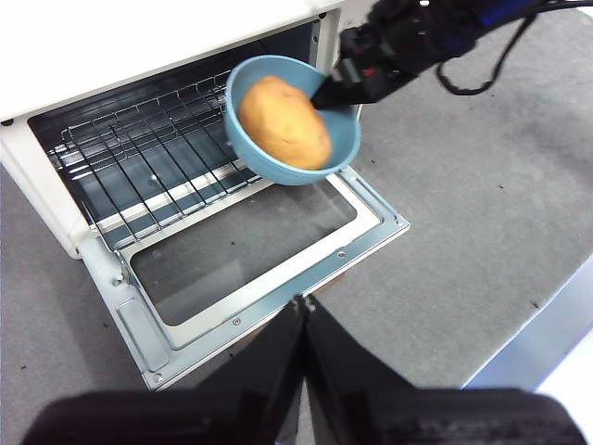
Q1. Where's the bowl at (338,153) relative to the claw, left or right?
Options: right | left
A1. right

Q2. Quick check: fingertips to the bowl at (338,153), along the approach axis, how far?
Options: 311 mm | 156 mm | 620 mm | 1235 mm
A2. 311 mm

